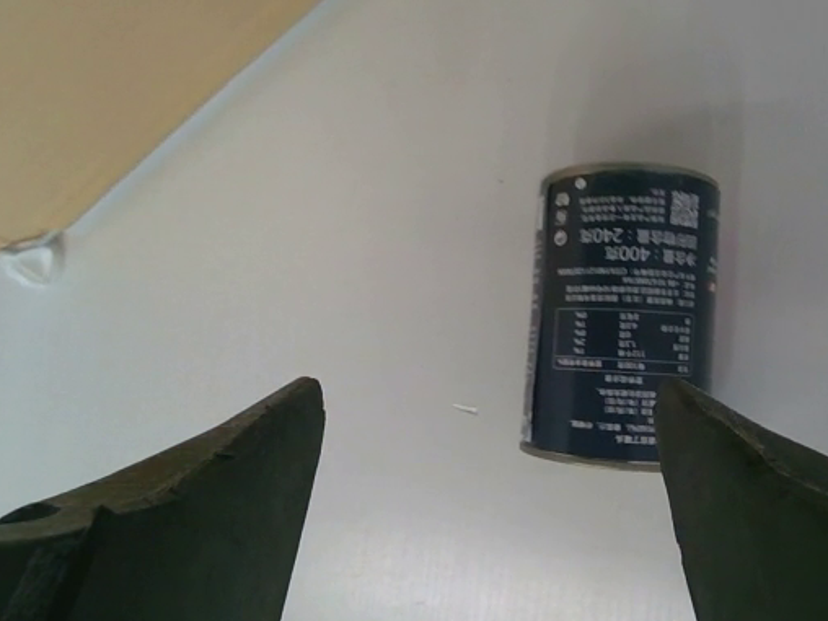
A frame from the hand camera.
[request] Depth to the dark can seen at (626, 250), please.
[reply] 8.8in
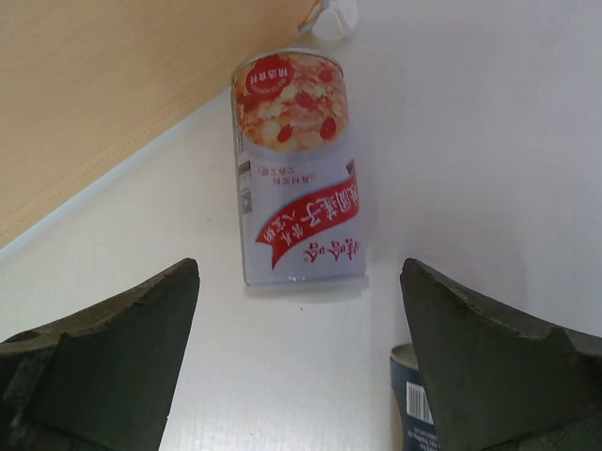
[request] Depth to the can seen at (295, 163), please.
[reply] 6.8in
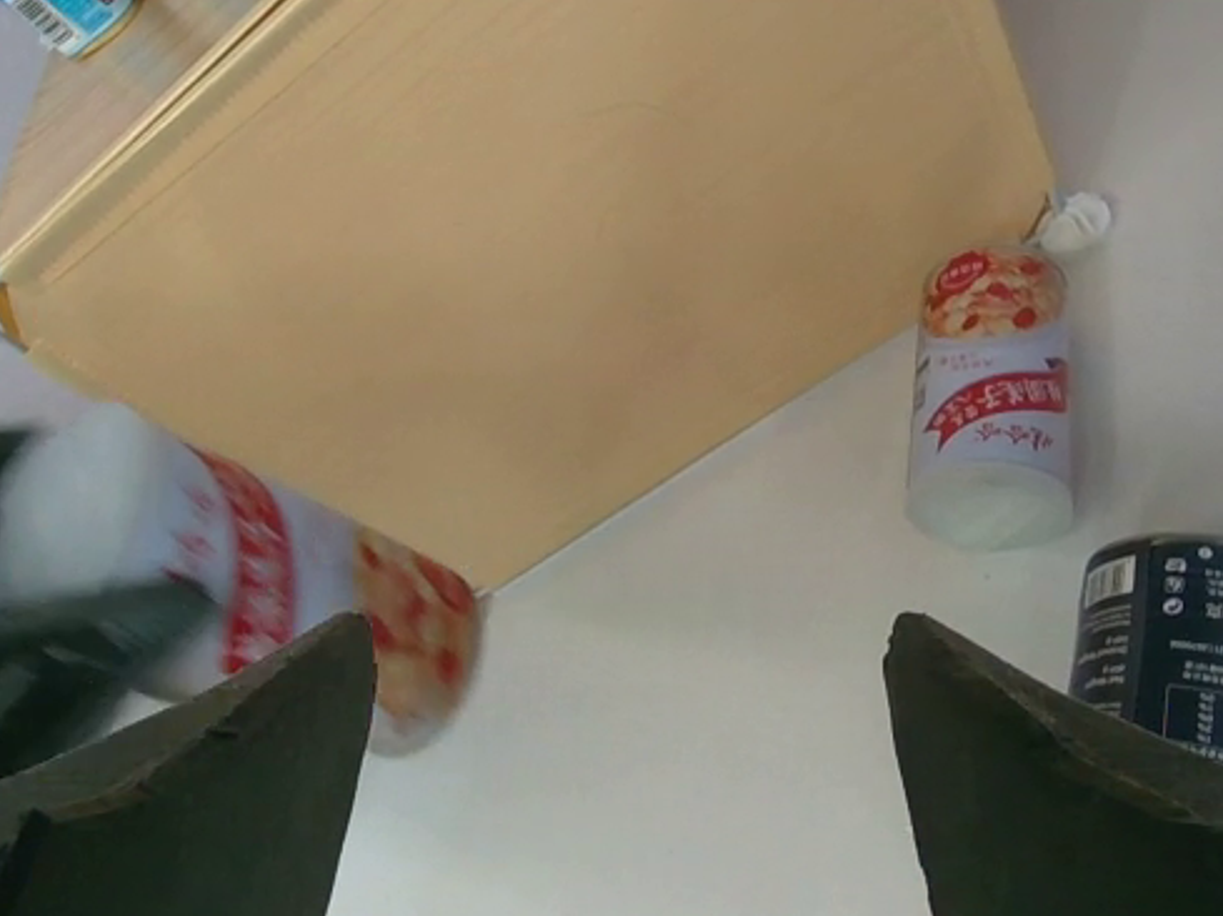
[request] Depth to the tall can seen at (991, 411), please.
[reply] 15.3in
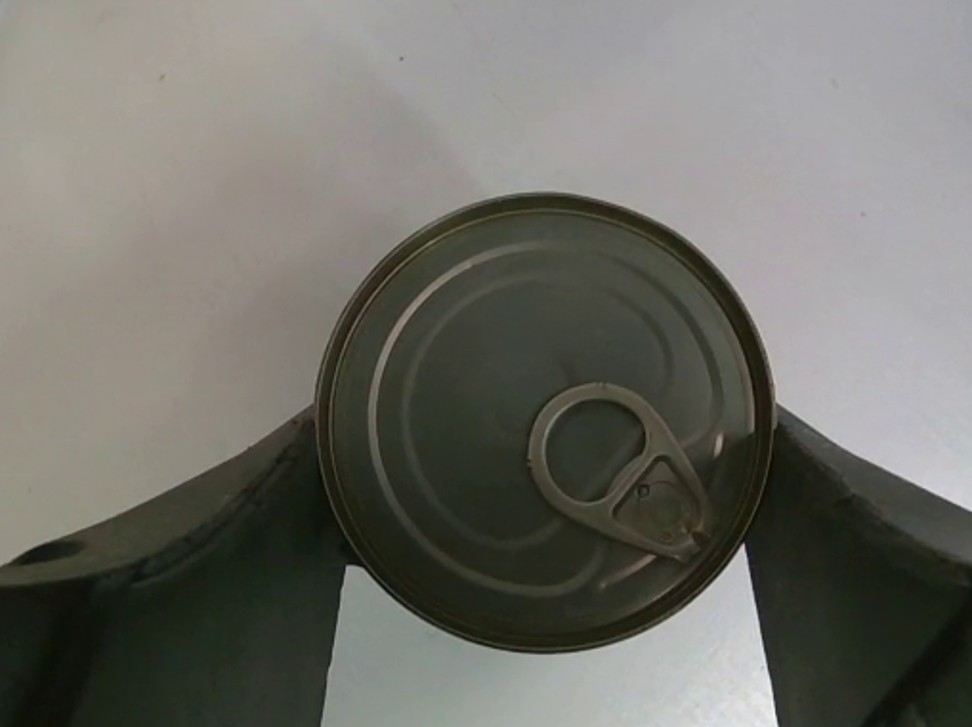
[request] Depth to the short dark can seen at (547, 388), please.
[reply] 4.7in
